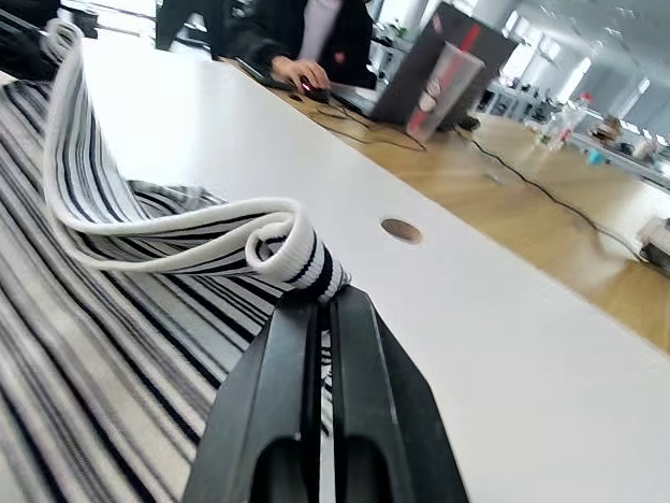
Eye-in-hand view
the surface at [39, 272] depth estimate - 6.4 in
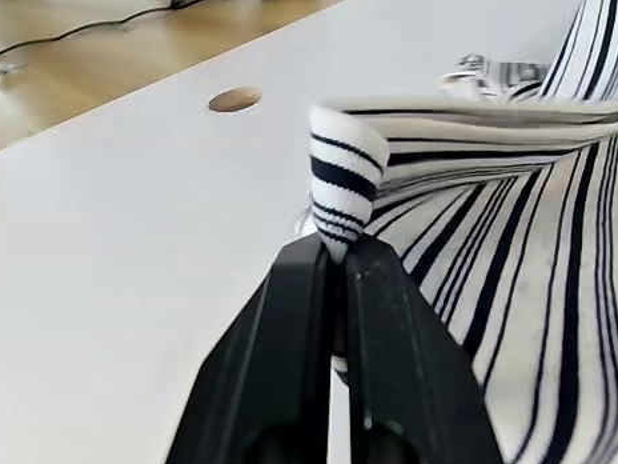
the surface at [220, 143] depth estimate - 11.7 in
